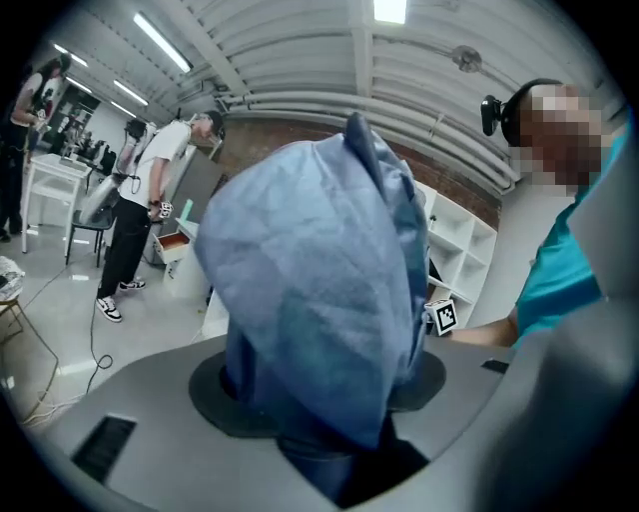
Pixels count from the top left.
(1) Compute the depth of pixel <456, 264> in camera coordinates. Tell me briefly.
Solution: The z-distance from the camera to pixel <456, 264> is 91.5 cm.
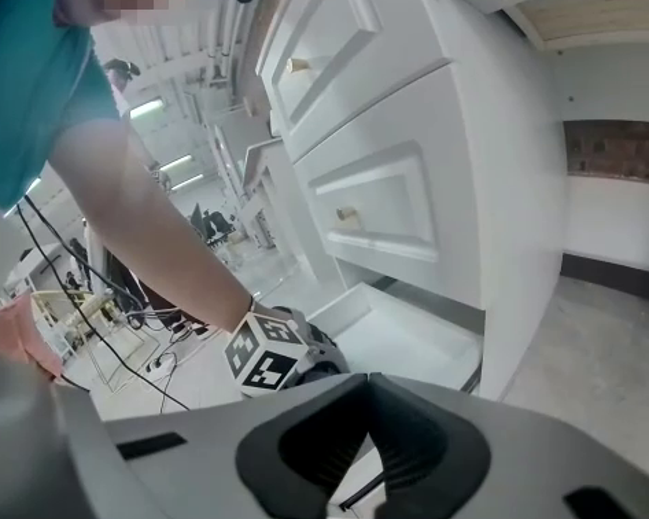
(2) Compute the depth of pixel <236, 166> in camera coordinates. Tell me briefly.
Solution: The z-distance from the camera to pixel <236, 166> is 208.9 cm.
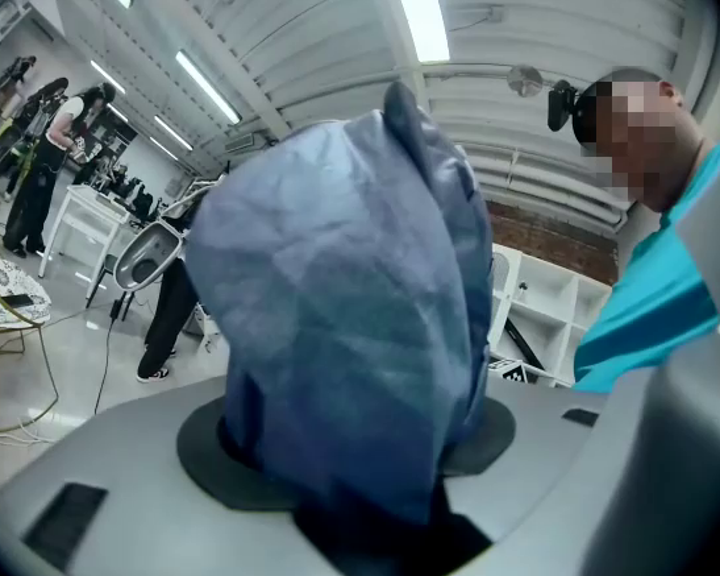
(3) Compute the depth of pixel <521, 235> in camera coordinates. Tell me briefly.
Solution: The z-distance from the camera to pixel <521, 235> is 133.0 cm.
